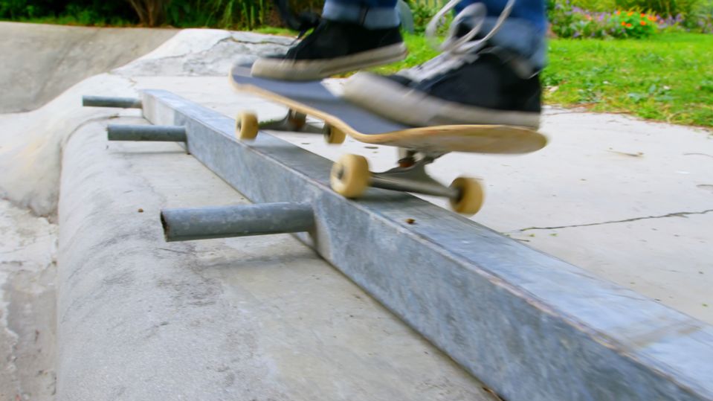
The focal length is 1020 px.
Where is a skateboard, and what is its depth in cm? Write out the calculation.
Pixel: (381, 134)
Edge pixels: (231, 83), (540, 149)
Span in the image = sqrt((540 - 231)^2 + (149 - 83)^2) = 316 px
True span: about 44.9 cm
Distance = focal length * true span / span in the image = 1020 * 44.9 / 316 = 144.9 cm
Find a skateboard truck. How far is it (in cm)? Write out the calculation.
Pixel: (405, 180)
Edge pixels: (331, 169), (482, 194)
Span in the image = sqrt((482 - 331)^2 + (194 - 169)^2) = 153 px
True span: about 22.0 cm
Distance = focal length * true span / span in the image = 1020 * 22.0 / 153 = 146.7 cm
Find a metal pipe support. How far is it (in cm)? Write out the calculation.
Pixel: (235, 222)
Edge pixels: (161, 225), (314, 217)
Span in the image = sqrt((314 - 161)^2 + (225 - 217)^2) = 153 px
True span: about 21.4 cm
Distance = focal length * true span / span in the image = 1020 * 21.4 / 153 = 142.7 cm
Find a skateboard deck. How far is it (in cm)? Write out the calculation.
Pixel: (384, 127)
Edge pixels: (232, 83), (543, 146)
Span in the image = sqrt((543 - 232)^2 + (146 - 83)^2) = 317 px
True span: about 43.0 cm
Distance = focal length * true span / span in the image = 1020 * 43.0 / 317 = 138.4 cm
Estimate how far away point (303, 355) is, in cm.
118.6
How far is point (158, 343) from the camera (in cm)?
119.5
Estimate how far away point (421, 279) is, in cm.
121.2
